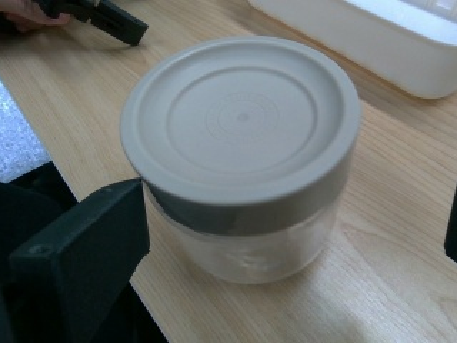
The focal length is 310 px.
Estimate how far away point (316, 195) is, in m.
0.09
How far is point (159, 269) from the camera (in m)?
0.16
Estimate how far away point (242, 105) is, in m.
0.11
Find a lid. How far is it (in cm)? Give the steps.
Location: (242, 113)
Edges: (122, 123), (359, 123)
Apparent size = 359 - 122 = 237 px
Real size: about 7.5 cm
Distance = focal length * real size / apparent size = 310 * 7.5 / 237 = 9.8 cm
